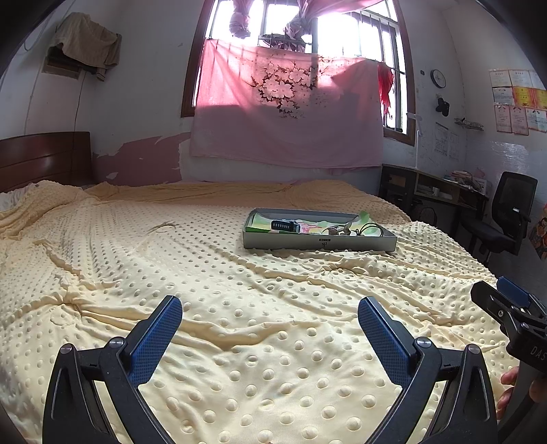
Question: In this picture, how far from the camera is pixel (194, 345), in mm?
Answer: Roughly 179 millimeters.

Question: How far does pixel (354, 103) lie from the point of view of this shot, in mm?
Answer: Roughly 1173 millimeters.

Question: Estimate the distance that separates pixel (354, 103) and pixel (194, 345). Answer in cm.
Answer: Roughly 159.2 centimeters.

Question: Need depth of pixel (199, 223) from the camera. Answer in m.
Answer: Roughly 0.542 meters.

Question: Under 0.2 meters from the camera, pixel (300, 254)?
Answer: No.

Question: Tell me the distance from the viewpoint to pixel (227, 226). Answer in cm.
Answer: Roughly 53.2 centimeters.

